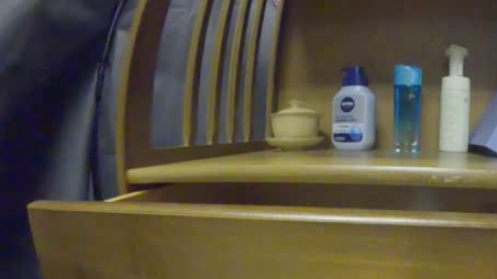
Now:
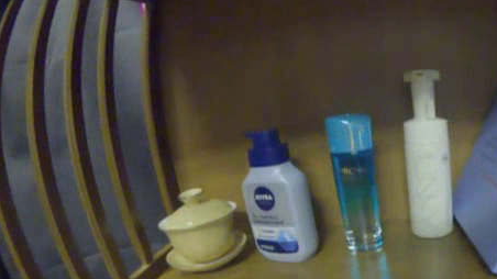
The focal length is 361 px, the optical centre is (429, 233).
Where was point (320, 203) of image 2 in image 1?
[379, 122]
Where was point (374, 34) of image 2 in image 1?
[430, 26]
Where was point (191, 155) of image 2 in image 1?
[295, 87]
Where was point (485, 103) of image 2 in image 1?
out of view
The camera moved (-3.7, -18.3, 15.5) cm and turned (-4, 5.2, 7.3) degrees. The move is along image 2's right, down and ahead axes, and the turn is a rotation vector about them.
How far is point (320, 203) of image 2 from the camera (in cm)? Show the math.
Match in image 1: (379, 122)
Lens distortion: too large to triangulate
Depth ≈ 36.9 cm
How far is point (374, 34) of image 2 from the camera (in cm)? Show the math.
Match in image 1: (430, 26)
Lens distortion: too large to triangulate
Depth ≈ 30.3 cm
